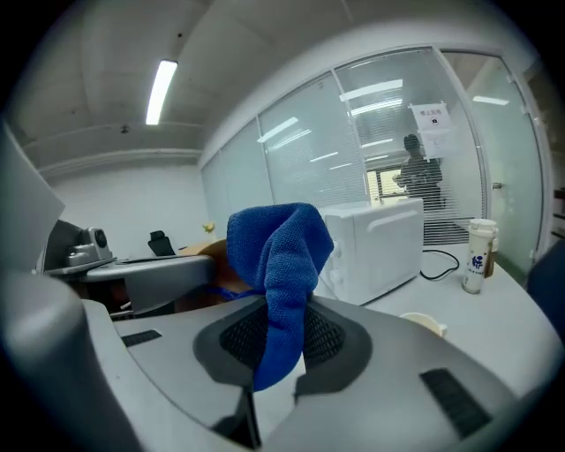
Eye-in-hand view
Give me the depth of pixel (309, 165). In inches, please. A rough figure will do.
50 in
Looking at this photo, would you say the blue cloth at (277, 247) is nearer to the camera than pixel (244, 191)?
Yes
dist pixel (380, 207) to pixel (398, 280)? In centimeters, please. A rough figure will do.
22 cm
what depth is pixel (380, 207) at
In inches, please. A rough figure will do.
10 in
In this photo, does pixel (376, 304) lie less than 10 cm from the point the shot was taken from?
No
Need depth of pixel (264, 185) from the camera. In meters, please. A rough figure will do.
1.68 m
